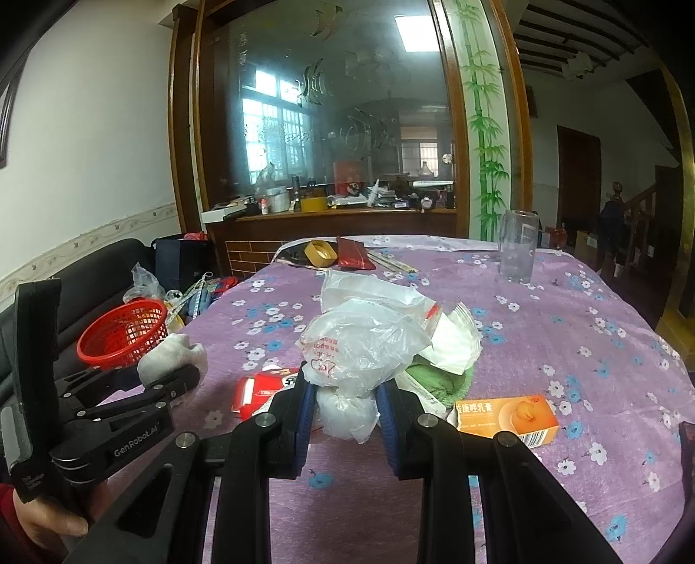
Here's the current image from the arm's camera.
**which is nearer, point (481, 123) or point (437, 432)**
point (437, 432)

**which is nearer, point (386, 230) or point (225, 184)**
point (386, 230)

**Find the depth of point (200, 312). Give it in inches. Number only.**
38.7

